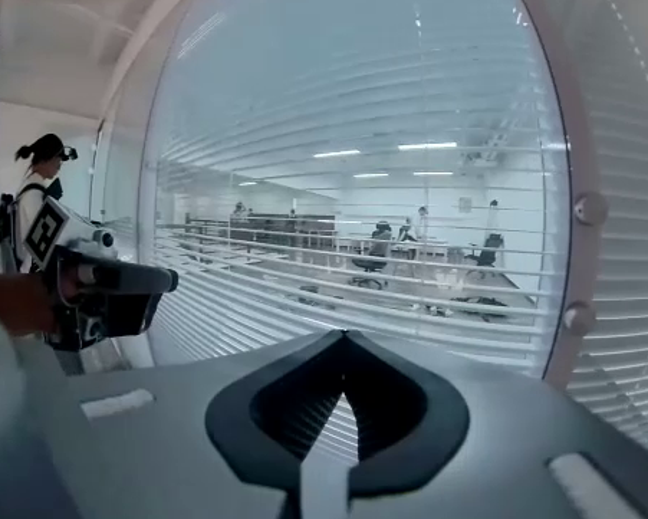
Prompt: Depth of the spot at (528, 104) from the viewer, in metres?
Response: 0.152 m

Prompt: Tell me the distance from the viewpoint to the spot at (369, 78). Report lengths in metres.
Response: 0.248 m

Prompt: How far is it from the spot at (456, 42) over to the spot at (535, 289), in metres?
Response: 0.345 m

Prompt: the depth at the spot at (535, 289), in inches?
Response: 7.5 in

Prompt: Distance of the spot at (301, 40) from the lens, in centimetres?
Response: 29.2 cm

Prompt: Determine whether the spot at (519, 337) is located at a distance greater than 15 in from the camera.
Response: No

